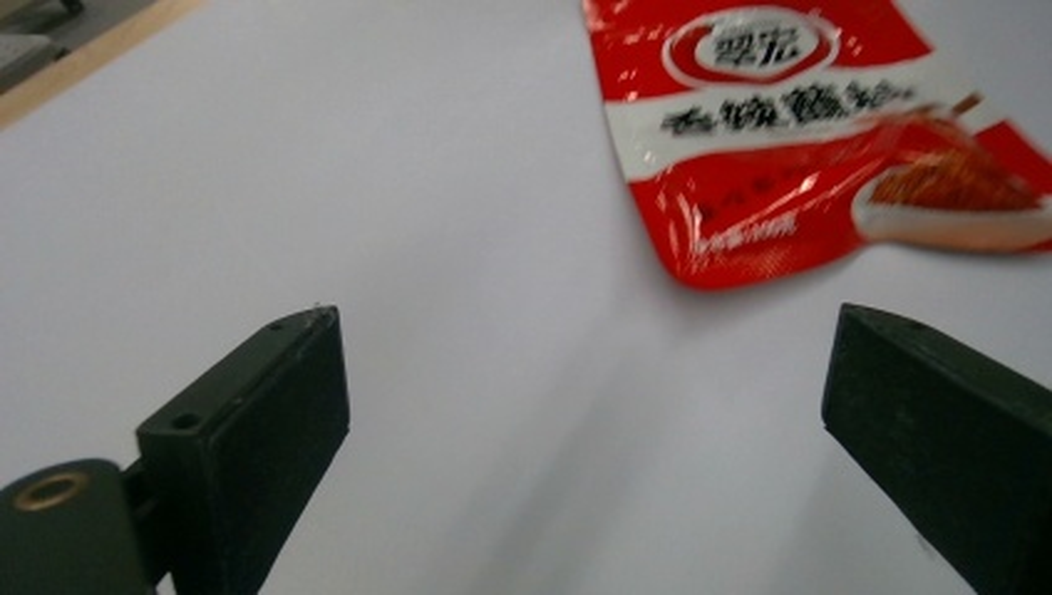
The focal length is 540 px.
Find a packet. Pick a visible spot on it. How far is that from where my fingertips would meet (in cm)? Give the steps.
Where the fingertips would meet: at (575, 328), depth ≈ 11.2 cm
Packet: at (810, 145), depth ≈ 21.3 cm
Ahead = object depth - fingertip depth = 21.3 - 11.2 = 10.1 cm
Right of the fingertips ≈ 10.3 cm
Down from the fingertips ≈ -6.7 cm
Total distance = √(ahead² + right² + down²) = √(10.1² + 10.3² + (-6.7)²) = 15.9 cm
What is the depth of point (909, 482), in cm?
7.8
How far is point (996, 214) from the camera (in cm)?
18.5
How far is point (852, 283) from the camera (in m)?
0.196
